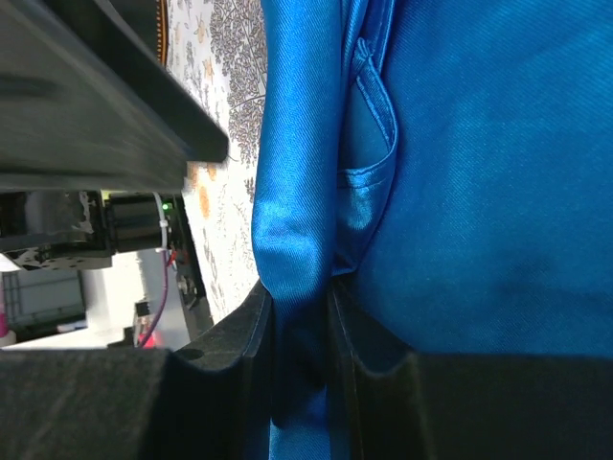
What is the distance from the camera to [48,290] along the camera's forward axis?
1.860 metres

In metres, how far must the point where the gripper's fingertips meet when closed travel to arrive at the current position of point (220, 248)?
0.148

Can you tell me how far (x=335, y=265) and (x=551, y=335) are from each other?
0.212 ft

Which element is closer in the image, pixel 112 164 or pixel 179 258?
pixel 112 164

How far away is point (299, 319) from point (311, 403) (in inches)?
1.14

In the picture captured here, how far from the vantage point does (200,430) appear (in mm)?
37

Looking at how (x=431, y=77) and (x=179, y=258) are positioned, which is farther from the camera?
(x=179, y=258)

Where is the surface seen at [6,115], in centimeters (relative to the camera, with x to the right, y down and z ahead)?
(-7.3, -2.9, 9.0)

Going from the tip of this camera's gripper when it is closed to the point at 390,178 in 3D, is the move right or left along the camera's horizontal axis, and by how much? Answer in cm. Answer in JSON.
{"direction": "right", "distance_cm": 2.7}

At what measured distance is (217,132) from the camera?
14.0 cm

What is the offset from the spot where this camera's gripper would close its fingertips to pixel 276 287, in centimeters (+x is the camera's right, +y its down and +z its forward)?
(-0.8, -0.2, -3.1)

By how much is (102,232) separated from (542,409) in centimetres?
39.1

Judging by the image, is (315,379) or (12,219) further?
(12,219)

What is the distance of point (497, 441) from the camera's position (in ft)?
0.095

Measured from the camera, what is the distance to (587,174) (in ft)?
0.240

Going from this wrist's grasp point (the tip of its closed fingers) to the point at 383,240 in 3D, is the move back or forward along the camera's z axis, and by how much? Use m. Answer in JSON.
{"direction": "back", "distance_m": 0.026}

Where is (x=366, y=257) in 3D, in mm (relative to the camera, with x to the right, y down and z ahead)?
(21, 8, 130)

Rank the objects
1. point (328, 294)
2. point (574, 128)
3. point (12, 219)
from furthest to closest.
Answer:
point (12, 219), point (328, 294), point (574, 128)

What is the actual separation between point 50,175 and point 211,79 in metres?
0.179

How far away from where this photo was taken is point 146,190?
99 mm

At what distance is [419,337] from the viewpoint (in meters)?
0.116

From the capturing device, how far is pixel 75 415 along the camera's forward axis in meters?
0.030

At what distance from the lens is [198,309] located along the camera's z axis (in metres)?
0.373

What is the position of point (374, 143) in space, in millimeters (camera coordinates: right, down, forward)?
(21, -28, 117)

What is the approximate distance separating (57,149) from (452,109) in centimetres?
10.2

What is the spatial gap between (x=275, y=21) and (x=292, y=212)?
0.057 meters

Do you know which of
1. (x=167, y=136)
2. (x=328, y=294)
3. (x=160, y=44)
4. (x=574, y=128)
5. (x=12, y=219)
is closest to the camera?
(x=574, y=128)
